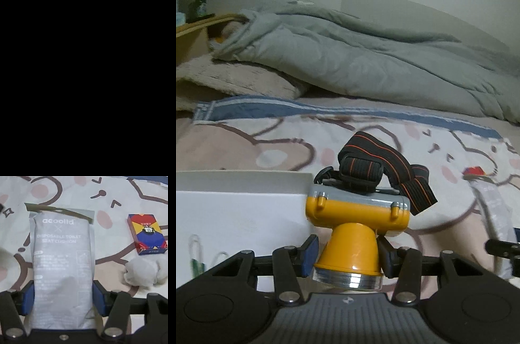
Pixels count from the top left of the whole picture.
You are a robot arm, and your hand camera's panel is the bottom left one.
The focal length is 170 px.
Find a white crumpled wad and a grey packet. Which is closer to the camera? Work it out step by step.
White crumpled wad: pixel (145, 271), depth ≈ 22.1 cm
Grey packet: pixel (62, 248), depth ≈ 14.5 cm
Compare the depths: 14.5 < 22.1
Closer: grey packet
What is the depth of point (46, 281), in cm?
13.1
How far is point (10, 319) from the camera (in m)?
0.064
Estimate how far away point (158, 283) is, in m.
0.240
